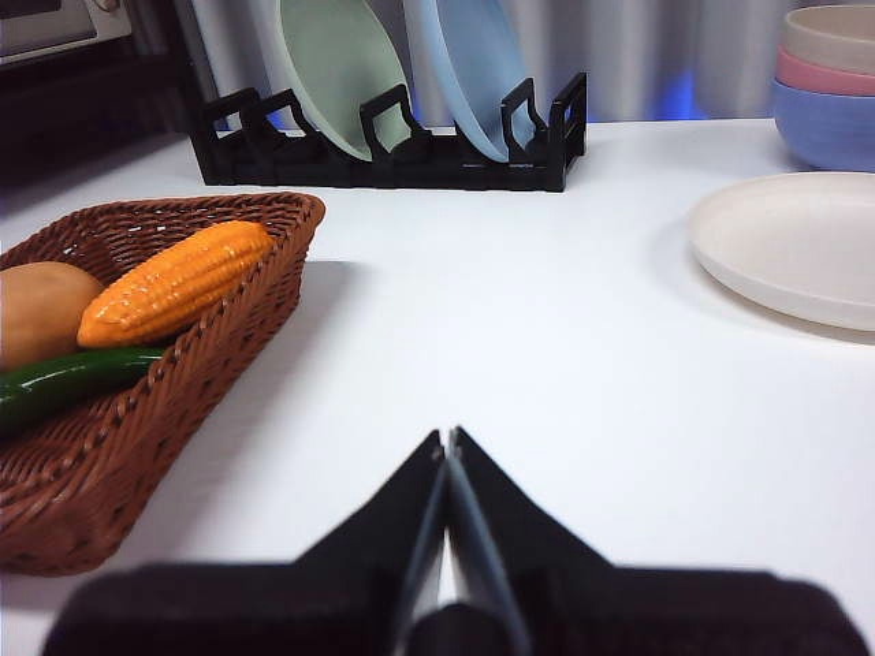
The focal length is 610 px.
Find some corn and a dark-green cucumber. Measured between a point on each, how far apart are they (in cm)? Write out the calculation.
Corn: pixel (175, 283), depth: about 33.7 cm
Dark-green cucumber: pixel (62, 384), depth: about 30.0 cm
Difference across the image: about 6.4 cm
Depth difference = 33.7 - 30.0 = 3.7 cm
Distance = sqrt(difference across the image^2 + depth difference^2) = sqrt(6.4^2 + 3.7^2) = 7.4 cm
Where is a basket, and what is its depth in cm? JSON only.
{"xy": [207, 356], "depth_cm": 27.2}
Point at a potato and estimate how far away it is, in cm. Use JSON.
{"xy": [40, 312], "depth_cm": 30.8}
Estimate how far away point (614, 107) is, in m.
0.709
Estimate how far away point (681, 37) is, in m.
0.668
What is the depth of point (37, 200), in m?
0.685
